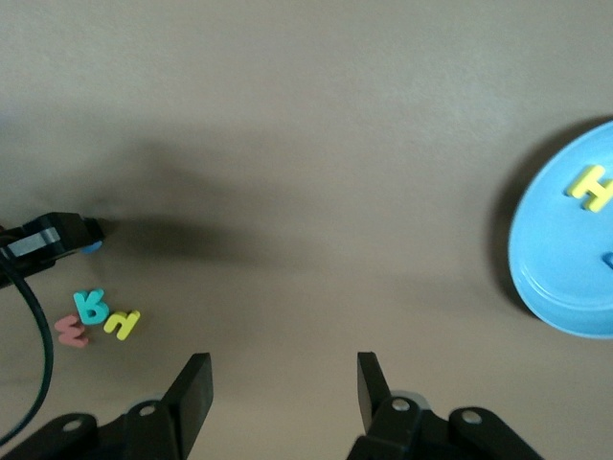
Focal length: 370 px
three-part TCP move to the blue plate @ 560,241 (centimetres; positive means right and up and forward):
[+23.8, +3.1, +16.8]
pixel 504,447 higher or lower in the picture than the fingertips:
lower
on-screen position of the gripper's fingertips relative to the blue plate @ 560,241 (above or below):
below
